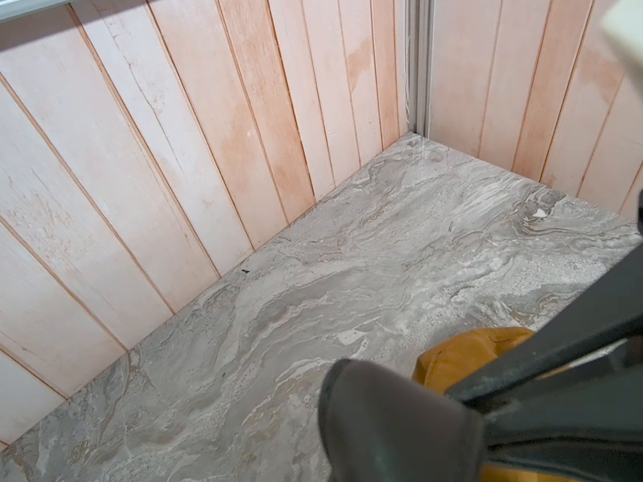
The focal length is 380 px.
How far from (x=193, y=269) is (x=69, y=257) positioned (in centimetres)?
14.2

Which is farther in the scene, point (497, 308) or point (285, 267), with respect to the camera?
point (285, 267)

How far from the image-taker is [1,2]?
0.989ft

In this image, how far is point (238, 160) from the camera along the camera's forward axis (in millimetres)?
523

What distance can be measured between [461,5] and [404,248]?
0.373 metres

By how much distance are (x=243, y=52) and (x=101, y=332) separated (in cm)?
35.4

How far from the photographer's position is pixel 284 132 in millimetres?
555

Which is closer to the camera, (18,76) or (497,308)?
(18,76)

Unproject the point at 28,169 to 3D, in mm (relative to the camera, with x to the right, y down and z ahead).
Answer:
(-259, -60, 381)

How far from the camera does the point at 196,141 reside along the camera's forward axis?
477 mm

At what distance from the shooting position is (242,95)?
0.492 m

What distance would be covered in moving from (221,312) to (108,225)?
6.68 inches

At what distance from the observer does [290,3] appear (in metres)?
0.483

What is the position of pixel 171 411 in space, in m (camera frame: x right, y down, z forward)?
(-0.167, 0.183, 0.460)

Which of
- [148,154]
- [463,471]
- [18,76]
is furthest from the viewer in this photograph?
[148,154]

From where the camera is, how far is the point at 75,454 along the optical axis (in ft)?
1.477

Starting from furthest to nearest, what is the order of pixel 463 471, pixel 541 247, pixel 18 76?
pixel 541 247 → pixel 18 76 → pixel 463 471

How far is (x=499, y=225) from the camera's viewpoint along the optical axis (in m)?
0.553

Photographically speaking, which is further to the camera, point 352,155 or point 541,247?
point 352,155

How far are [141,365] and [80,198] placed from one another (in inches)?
8.13

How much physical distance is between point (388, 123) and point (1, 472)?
2.255 feet

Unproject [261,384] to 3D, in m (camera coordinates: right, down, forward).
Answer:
(-0.067, 0.158, 0.459)

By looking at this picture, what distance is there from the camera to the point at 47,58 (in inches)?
14.16
